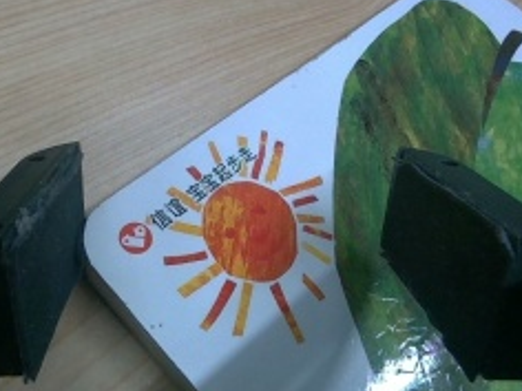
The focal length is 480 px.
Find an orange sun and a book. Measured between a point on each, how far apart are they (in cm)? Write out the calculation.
Orange sun: pixel (248, 228), depth: about 10.5 cm
Book: pixel (239, 270), depth: about 9.9 cm
Difference across the image: about 0.8 cm
Depth difference = 10.5 - 9.9 = 0.6 cm
Straight-line distance = sqrt(difference across the image^2 + depth difference^2) = sqrt(0.8^2 + 0.6^2) = 1.0 cm
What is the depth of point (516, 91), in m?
0.15
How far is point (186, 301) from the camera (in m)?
0.09
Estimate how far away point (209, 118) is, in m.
0.13
